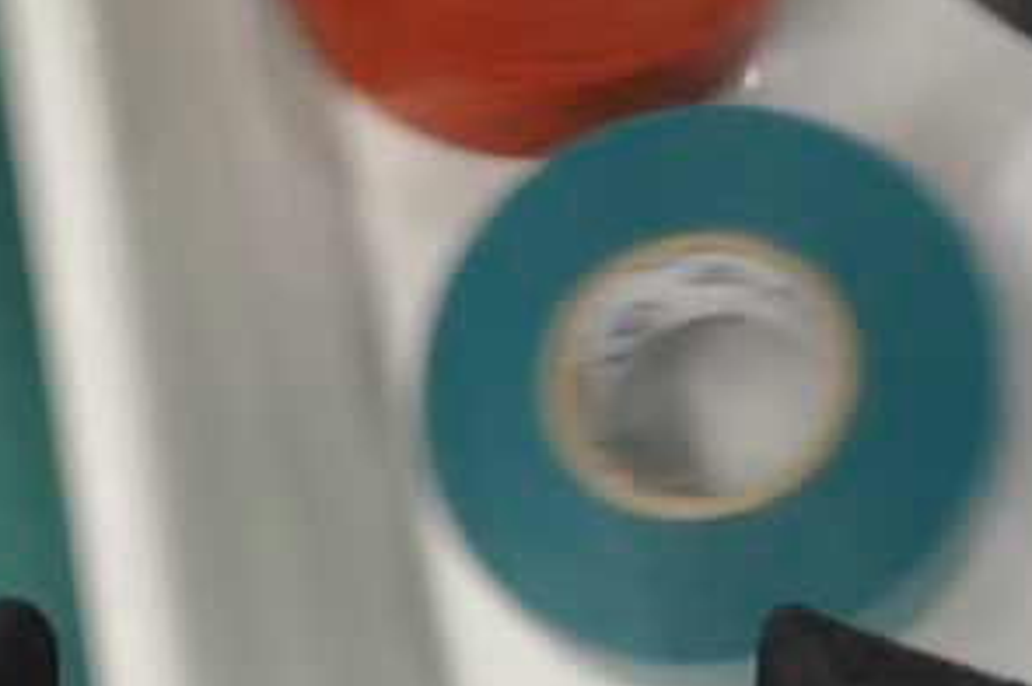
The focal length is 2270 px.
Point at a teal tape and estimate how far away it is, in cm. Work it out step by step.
Pixel: (662, 589)
Edges: (428, 385), (995, 385)
Apparent size = 995 - 428 = 567 px
True size ≈ 7.0 cm
Depth = focal length * true size / apparent size = 2270 * 7.0 / 567 = 28.0 cm
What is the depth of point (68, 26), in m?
0.28
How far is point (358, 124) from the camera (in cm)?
32.0
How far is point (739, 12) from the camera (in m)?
0.30
